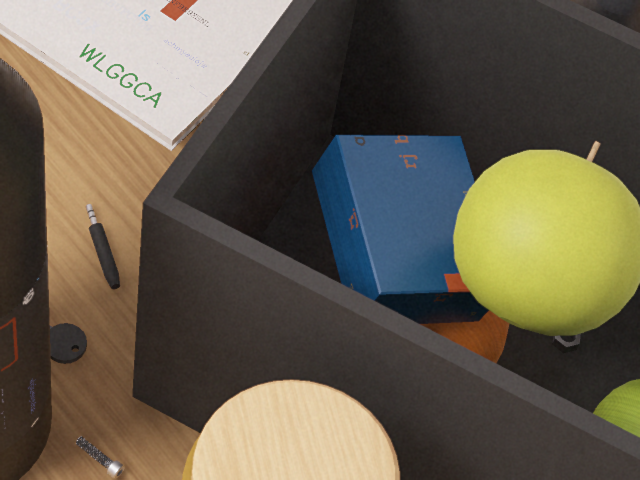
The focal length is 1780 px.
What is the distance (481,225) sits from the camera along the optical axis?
2.420 feet

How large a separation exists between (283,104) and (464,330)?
135mm

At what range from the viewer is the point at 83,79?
3.145 feet

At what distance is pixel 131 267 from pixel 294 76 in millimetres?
148

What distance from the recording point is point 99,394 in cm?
86.8

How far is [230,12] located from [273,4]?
0.083 ft

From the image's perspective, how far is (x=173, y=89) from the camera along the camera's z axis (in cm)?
96.2

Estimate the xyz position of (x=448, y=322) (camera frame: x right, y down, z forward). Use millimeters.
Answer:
(59, 38, 813)

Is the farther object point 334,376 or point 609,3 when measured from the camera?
point 609,3

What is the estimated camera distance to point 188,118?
952 mm

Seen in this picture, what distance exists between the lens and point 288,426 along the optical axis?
70.0 cm

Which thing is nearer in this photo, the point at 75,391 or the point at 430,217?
the point at 430,217

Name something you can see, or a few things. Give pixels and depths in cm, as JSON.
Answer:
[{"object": "box", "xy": [398, 221], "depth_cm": 79.1}, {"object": "key", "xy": [66, 343], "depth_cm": 87.7}]

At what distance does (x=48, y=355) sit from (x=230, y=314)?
0.298 ft

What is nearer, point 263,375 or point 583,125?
point 263,375

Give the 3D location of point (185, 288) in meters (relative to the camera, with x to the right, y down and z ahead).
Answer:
(-0.058, 0.021, 0.764)

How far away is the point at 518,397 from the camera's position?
699mm

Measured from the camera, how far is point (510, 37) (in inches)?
33.02
